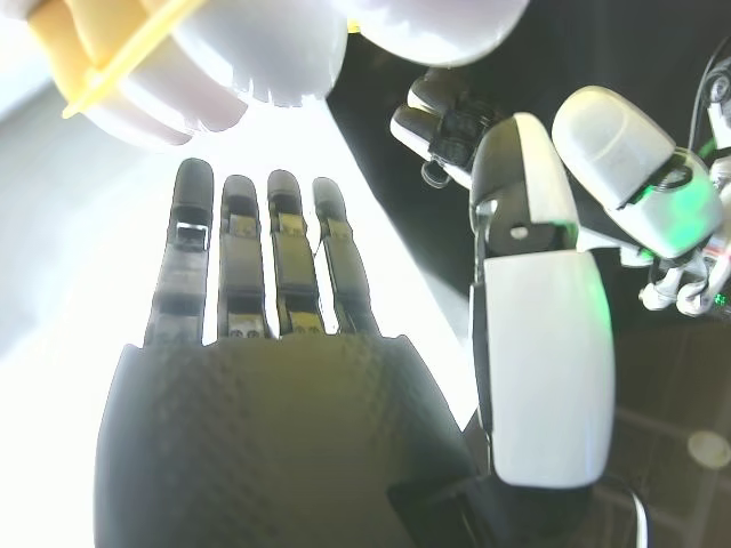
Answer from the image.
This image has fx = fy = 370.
what depth is pixel (22, 223) at 10.3 inches, roughly.
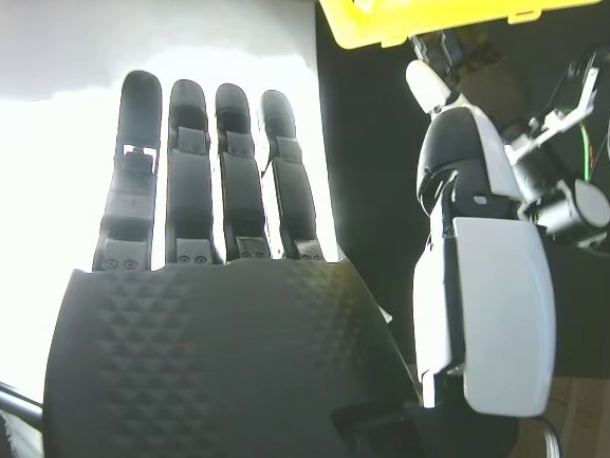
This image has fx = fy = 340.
what depth is pixel (77, 113) at 14.5 inches, roughly.
